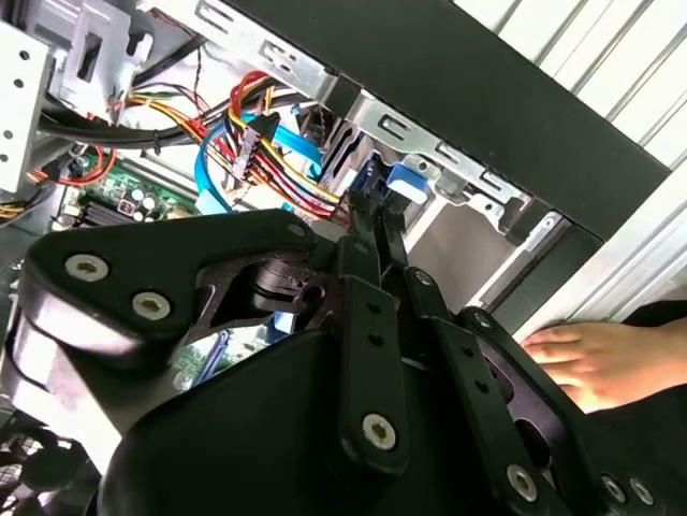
line length the surface at column 677, row 286 to the surface at column 45, row 386: 21.2 inches
dist the surface at column 186, row 67 to the surface at column 623, row 94: 12.6 inches
range to the surface at column 85, row 460: 13.6 inches
